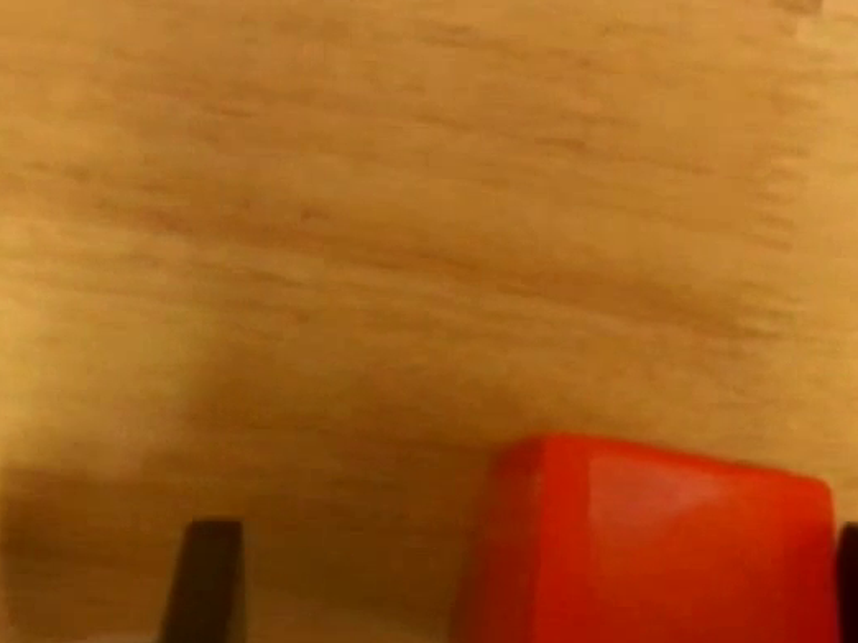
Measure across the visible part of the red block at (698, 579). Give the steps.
Physical size ~ 4.8 cm
Opposite edges: (474, 550), (834, 598)
Size in the image = sqrt((834 - 474)**2 + (598 - 550)**2) = 363 px
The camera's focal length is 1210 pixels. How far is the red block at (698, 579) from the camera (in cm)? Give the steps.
Depth = focal length * physical size / size in the image = 1210 * 4.8 / 363 = 16.0 cm
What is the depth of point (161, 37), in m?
0.164
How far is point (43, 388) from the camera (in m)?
0.173
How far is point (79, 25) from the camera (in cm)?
16.3
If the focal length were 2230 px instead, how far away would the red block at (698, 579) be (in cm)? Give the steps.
Depth = focal length * physical size / size in the image = 2230 * 4.8 / 363 = 29.5 cm
